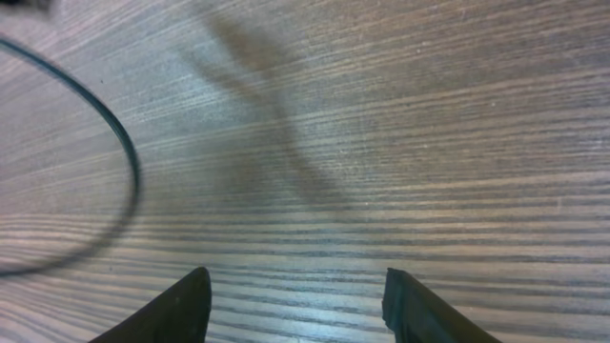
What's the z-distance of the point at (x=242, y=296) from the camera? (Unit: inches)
6.7 inches.
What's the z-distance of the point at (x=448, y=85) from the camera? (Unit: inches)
4.7 inches.
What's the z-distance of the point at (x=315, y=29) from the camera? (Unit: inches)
5.5 inches.
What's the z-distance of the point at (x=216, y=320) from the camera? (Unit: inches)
7.1 inches.
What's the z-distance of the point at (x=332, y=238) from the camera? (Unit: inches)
5.7 inches.
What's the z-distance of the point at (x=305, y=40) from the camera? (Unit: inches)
5.6 inches.
